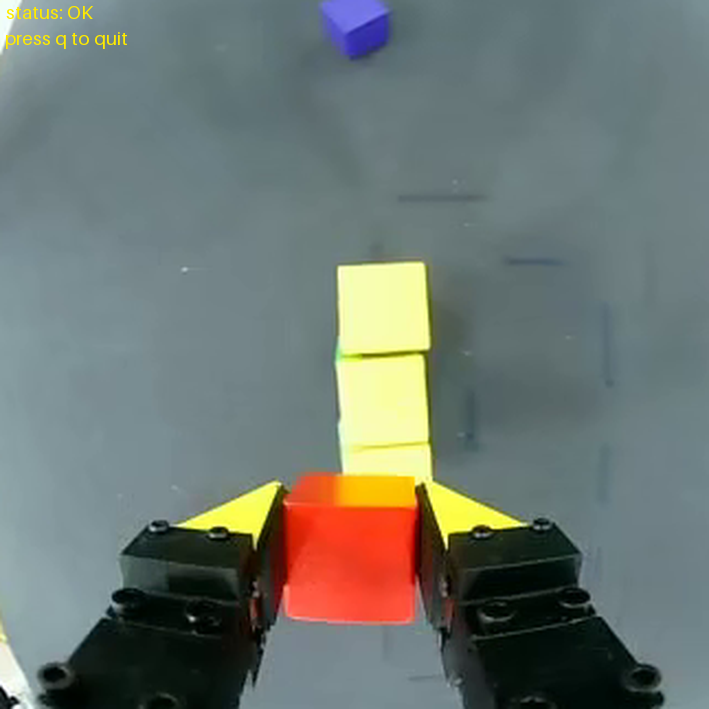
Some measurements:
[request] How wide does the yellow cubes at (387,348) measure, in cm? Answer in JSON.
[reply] {"estimate_cm": 3.0}
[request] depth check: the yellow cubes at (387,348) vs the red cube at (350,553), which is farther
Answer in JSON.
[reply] {"estimate": "yellow cubes"}
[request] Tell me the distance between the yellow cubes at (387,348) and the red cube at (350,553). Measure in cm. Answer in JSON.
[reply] {"estimate_cm": 7.7}
